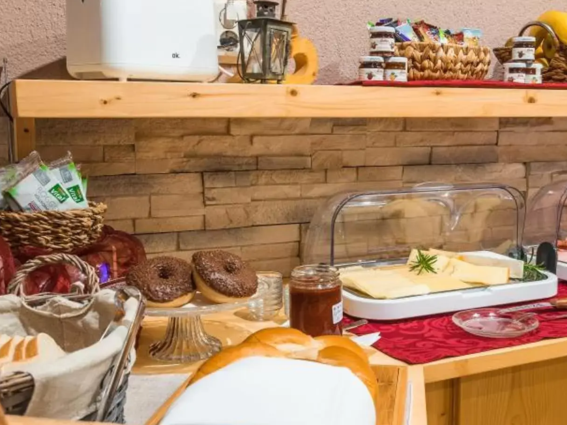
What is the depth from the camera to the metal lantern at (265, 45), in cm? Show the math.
Edges: (263, 14), (263, 83)
Real size across the line of sight ~ 13.3 cm
Apparent size = 83 - 14 = 69 px
Focal length ~ 760 px
Depth = focal length * real size / apparent size = 760 * 13.3 / 69 = 146.5 cm
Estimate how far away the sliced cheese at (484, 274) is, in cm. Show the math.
Edges: (451, 269), (509, 279)
Real size across the line of sight ~ 13.3 cm
Apparent size = sqrt((509 - 451)**2 + (279 - 269)**2) = 59 px
Depth = focal length * real size / apparent size = 760 * 13.3 / 59 = 171.3 cm
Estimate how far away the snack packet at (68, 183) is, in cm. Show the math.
Edges: (58, 158), (82, 208)
Real size across the line of sight ~ 9.6 cm
Apparent size = sqrt((82 - 58)**2 + (208 - 158)**2) = 55 px
Depth = focal length * real size / apparent size = 760 * 9.6 / 55 = 132.7 cm
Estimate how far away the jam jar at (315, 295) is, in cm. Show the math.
Edges: (315, 263), (315, 336)
Real size across the line of sight ~ 12.4 cm
Apparent size = 336 - 263 = 73 px
Depth = focal length * real size / apparent size = 760 * 12.4 / 73 = 129.1 cm
